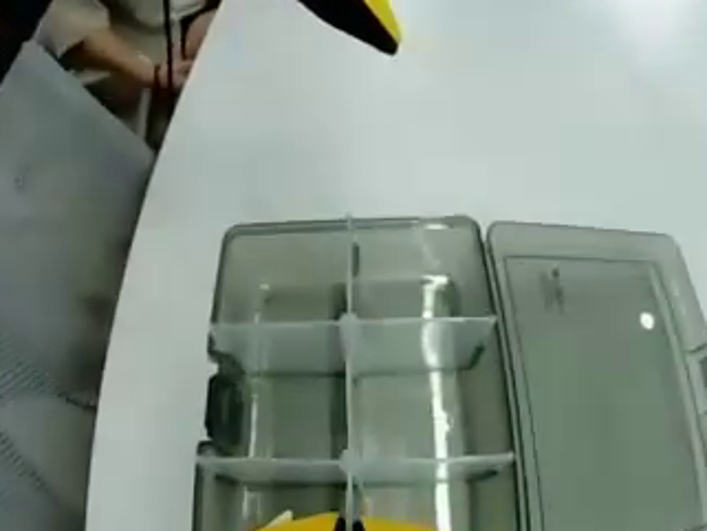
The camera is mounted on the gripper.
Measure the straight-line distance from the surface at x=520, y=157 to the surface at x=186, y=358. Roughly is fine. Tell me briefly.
Approximately 24 centimeters.
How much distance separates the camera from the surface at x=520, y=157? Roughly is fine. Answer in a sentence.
It's roughly 29 centimeters from the lens.
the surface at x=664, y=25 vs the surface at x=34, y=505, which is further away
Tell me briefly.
The surface at x=664, y=25.
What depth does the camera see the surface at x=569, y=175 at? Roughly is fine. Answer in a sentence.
I'd estimate 28 centimeters.
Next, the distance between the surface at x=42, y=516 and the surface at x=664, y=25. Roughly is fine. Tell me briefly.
Close to 73 centimeters.
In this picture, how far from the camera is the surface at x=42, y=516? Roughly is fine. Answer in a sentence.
The camera is 18 centimeters from the surface at x=42, y=516.
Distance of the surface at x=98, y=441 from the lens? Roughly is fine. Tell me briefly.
20 centimeters.
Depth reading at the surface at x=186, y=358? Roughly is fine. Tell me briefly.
Roughly 22 centimeters.
